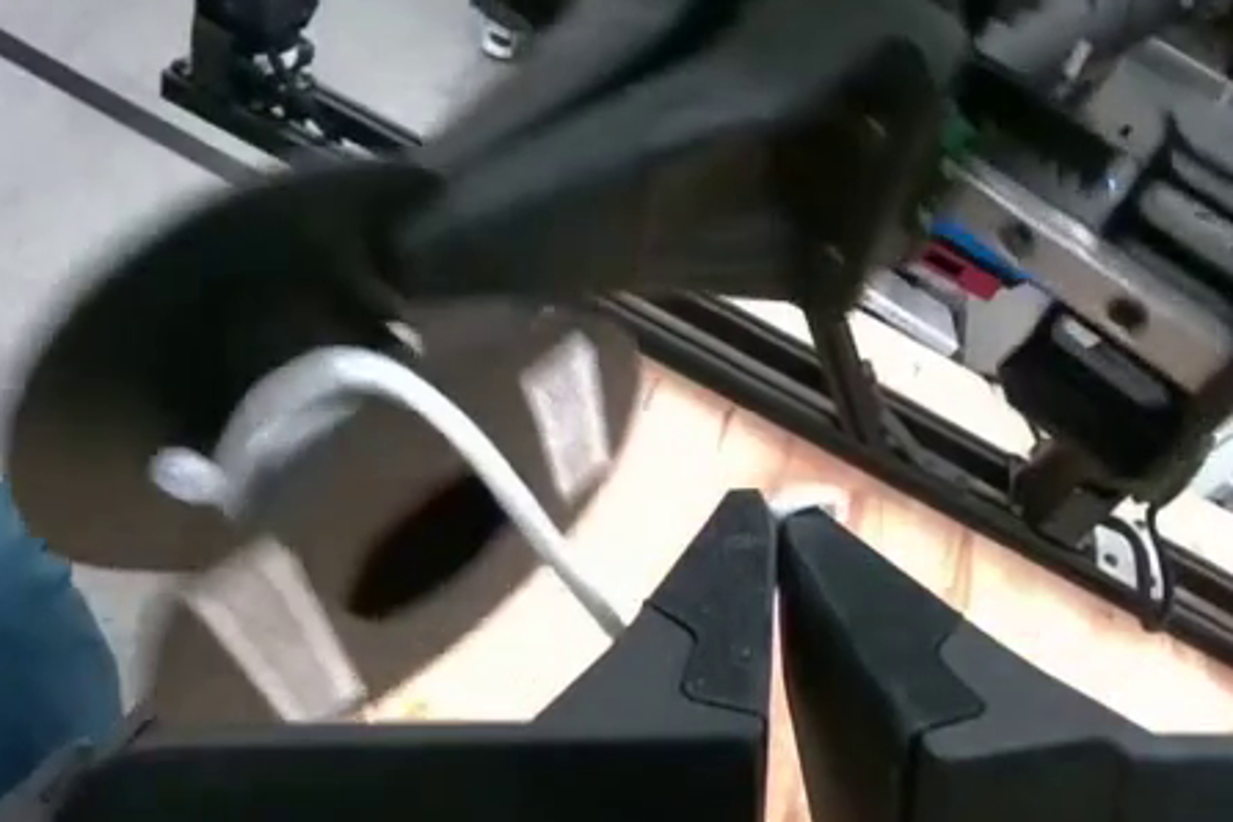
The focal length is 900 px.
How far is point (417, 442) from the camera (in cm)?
10.6
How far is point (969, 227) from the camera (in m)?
0.146
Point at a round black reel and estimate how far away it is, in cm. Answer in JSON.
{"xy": [249, 285], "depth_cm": 10.0}
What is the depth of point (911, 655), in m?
0.068
